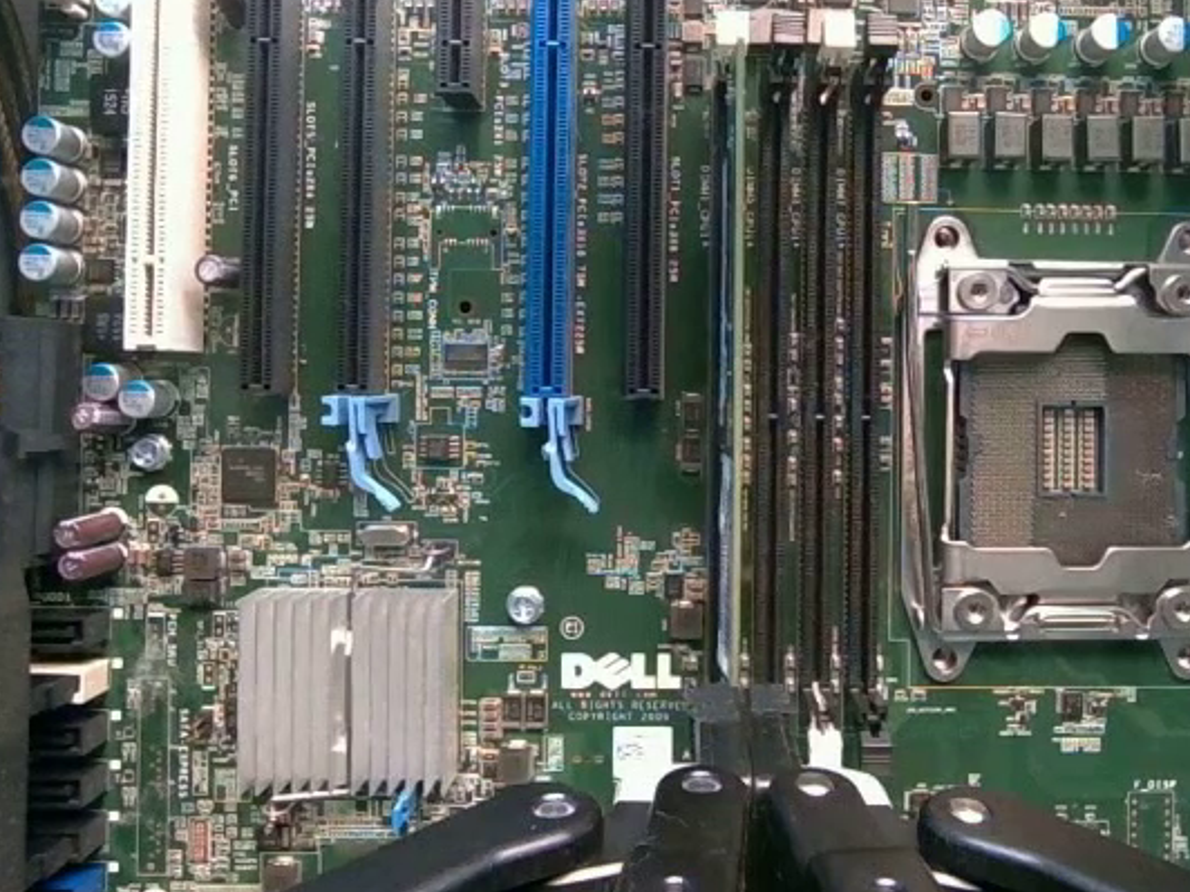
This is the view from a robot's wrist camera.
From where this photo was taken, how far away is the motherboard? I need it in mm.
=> 194 millimeters
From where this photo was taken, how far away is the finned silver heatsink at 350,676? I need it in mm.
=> 190 millimeters
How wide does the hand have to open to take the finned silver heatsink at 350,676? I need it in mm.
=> 46 millimeters
